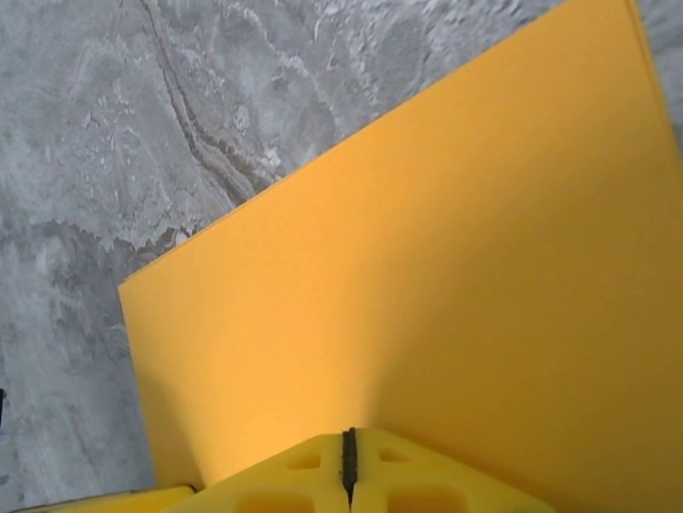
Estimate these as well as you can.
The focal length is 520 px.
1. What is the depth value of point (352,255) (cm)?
9.4
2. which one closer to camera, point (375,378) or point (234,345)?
point (375,378)
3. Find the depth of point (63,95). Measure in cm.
24.2
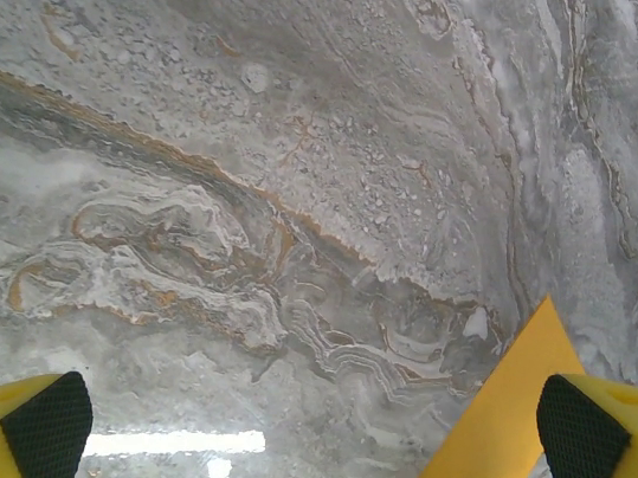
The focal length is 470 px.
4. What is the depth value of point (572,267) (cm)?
30.4
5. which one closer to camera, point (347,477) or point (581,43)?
point (347,477)
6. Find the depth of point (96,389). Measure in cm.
15.3
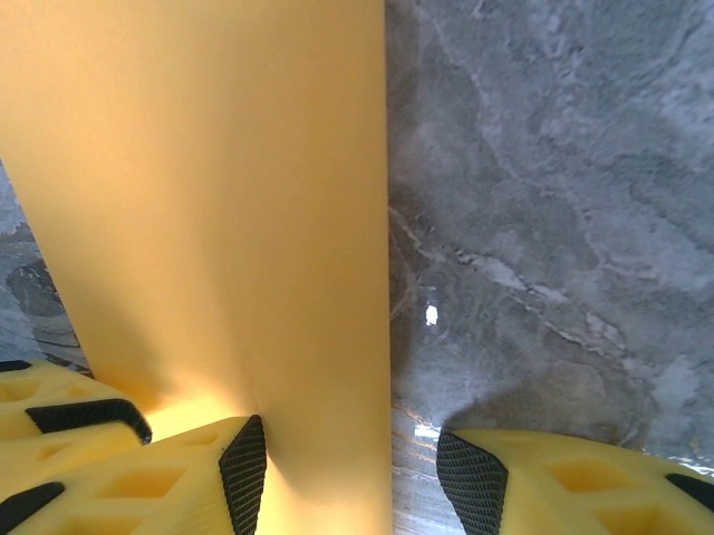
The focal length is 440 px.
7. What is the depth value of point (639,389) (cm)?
6.9
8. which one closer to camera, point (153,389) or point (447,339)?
point (447,339)
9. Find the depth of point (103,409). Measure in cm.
10.2
